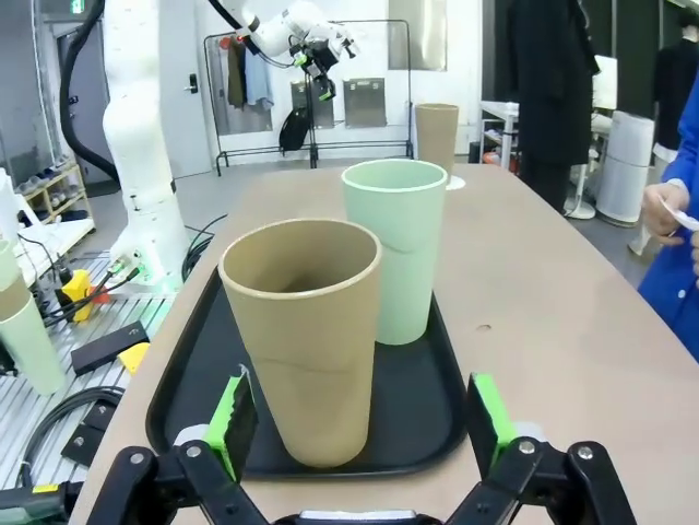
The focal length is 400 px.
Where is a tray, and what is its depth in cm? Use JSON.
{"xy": [418, 396], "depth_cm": 31.4}
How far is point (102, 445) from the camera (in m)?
0.271
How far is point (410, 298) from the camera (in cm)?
34.1
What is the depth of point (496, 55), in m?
3.468
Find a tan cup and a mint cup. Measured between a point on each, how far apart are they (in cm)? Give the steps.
Tan cup: pixel (299, 279), depth ≈ 25.1 cm
Mint cup: pixel (394, 196), depth ≈ 28.2 cm
Offset across the image ≈ 8.7 cm
Depth offset = 28.2 − 25.1 = 3.1 cm
Total distance = √(offset across the image² + depth offset²) = √(8.7² + 3.1²) = 9.2 cm
